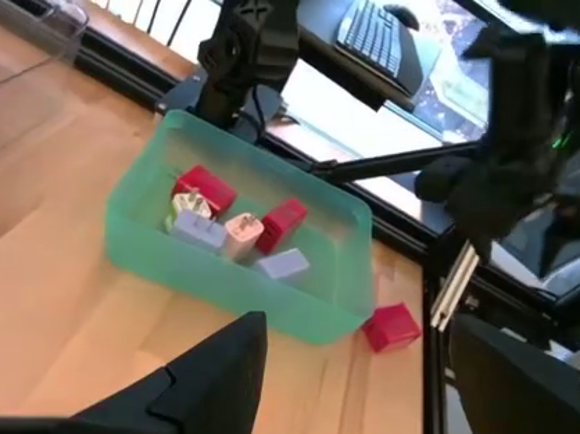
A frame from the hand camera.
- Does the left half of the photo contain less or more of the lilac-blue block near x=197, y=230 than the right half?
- More
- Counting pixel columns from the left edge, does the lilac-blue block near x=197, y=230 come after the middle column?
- No
